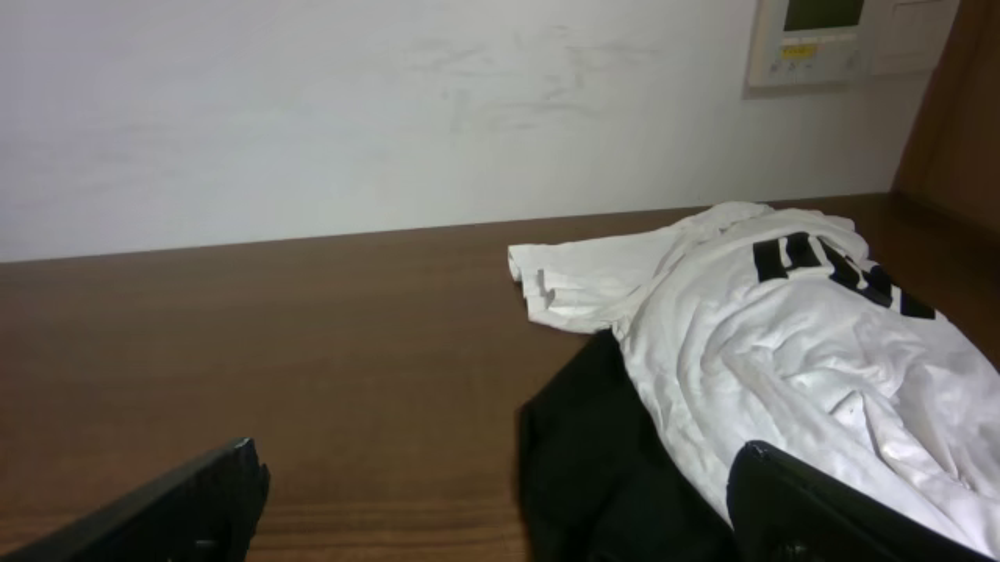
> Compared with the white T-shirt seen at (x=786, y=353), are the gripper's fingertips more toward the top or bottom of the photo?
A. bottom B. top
A
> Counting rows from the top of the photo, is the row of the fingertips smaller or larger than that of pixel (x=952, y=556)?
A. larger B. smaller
B
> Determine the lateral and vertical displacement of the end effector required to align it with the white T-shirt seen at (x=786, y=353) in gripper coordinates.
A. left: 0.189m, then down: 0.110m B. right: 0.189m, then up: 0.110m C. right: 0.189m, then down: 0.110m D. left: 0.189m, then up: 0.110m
C
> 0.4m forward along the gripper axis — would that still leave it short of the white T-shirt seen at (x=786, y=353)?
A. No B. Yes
A
